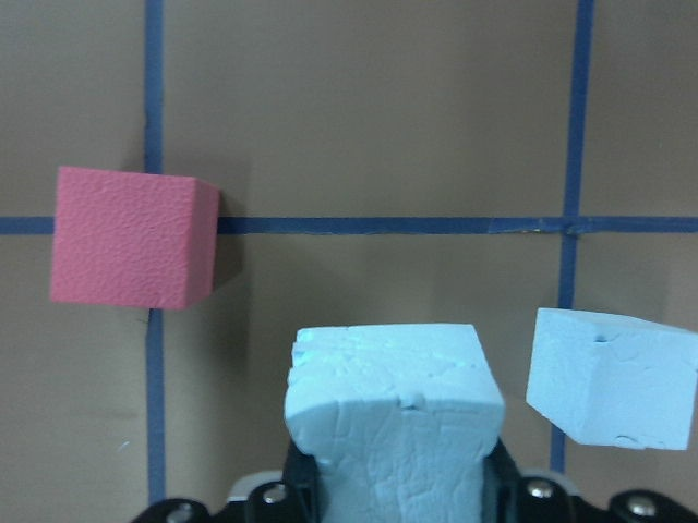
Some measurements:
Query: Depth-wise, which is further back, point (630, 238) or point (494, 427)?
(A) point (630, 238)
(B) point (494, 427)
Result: A
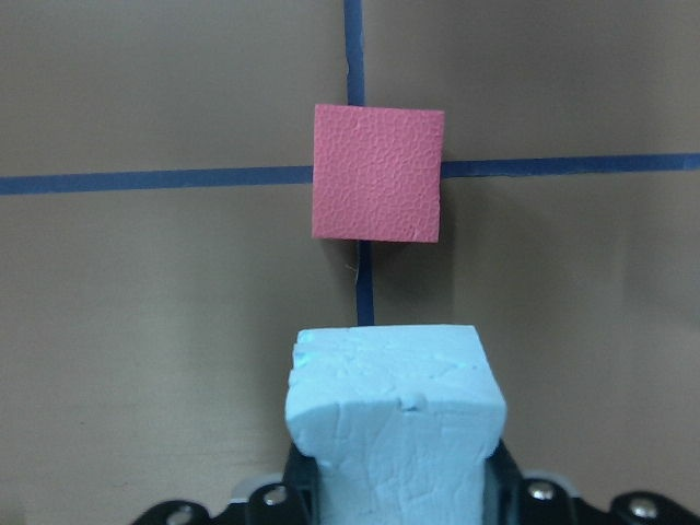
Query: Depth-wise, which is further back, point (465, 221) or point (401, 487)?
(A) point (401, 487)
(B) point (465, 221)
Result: B
